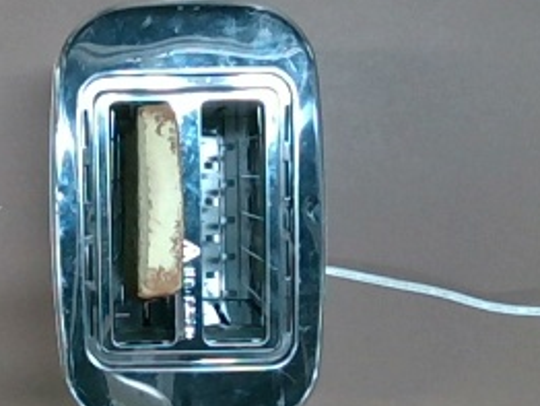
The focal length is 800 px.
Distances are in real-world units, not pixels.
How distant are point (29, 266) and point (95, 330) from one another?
19.3 cm

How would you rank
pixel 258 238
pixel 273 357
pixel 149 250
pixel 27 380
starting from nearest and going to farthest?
1. pixel 149 250
2. pixel 273 357
3. pixel 258 238
4. pixel 27 380

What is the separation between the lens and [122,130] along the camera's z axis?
44.9 centimetres

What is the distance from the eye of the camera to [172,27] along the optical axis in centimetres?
44.0

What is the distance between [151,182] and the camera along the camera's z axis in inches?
16.58

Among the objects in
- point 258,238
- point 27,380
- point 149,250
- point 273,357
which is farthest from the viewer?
point 27,380

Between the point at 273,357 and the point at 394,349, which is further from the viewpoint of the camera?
the point at 394,349

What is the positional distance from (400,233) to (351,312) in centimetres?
7.3

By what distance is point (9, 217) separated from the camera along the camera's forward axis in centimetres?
60.5

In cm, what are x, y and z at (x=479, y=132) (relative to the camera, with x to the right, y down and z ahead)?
(15.9, -5.4, 65.8)

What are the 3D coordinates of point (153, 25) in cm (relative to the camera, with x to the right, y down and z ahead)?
(-6.5, -9.8, 43.8)

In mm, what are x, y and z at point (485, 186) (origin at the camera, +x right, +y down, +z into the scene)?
(165, -12, 660)

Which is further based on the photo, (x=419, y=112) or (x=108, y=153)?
(x=419, y=112)

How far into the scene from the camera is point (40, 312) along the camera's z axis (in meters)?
0.61

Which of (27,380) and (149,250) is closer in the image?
(149,250)

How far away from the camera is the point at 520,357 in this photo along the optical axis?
2.200 feet

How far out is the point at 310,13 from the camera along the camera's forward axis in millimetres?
634

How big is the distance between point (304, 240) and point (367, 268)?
19.5cm

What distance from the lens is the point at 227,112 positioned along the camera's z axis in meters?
0.50

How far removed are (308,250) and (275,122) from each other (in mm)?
75

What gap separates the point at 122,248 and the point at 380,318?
274mm

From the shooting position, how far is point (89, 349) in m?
0.44

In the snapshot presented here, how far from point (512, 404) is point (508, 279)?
3.98 inches
